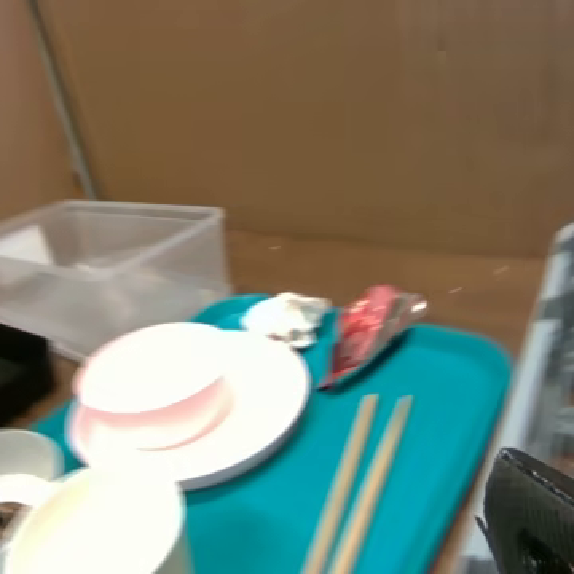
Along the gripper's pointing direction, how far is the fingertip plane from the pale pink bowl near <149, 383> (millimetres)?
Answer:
242 millimetres more.
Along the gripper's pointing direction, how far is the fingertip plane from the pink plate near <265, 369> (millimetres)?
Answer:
283 millimetres more.
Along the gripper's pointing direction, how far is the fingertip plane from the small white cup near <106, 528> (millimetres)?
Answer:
88 millimetres more.
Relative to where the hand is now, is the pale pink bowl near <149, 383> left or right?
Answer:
Going by the photo, left.
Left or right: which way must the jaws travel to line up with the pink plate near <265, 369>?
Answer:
Looks like right.
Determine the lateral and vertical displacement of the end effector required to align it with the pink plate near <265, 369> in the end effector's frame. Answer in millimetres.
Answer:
It's 21 millimetres right and 166 millimetres down in the gripper's frame.
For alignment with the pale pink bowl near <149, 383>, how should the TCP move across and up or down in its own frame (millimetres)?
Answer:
Go 66 millimetres left and 151 millimetres down.
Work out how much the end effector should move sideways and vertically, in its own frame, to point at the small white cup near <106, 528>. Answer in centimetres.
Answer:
You'd move 5.8 centimetres left and 11.8 centimetres down.
